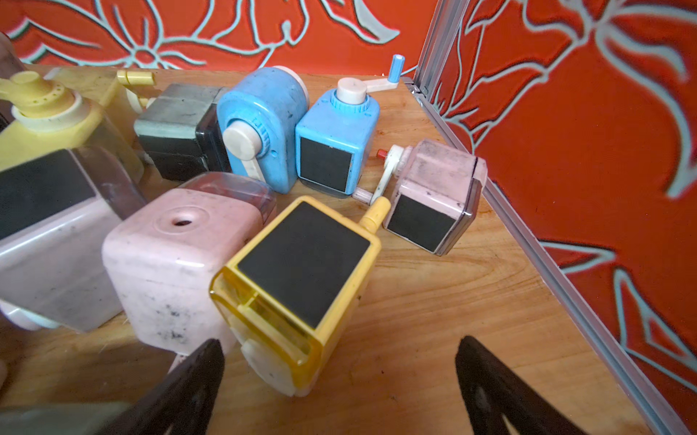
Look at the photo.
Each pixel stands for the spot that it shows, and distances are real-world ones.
How far from pixel (62, 172) is pixel (81, 301)? 62 millimeters.
How far back from the lens is pixel (322, 410)? 136 millimeters.
How far is pixel (142, 214) from me, looking through this camera? 112 millimeters.
Pixel (81, 301) nearer to the lens than pixel (69, 212)? Yes or no? No.
